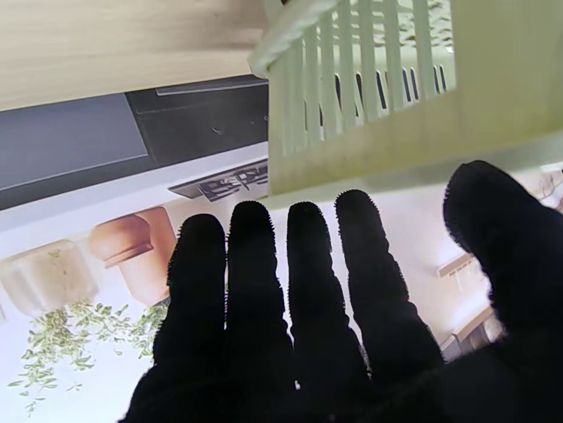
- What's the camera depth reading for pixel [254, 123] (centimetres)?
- 59.2cm.
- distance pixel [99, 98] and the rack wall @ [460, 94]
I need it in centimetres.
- 46.4cm.
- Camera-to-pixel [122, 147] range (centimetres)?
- 47.2cm.
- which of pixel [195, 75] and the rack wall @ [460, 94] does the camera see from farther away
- Pixel [195, 75].
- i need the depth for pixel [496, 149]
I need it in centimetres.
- 12.7cm.
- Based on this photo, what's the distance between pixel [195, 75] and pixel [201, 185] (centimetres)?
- 17.1cm.
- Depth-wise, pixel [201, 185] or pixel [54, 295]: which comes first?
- Pixel [54, 295].
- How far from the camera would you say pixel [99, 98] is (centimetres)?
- 45.6cm.
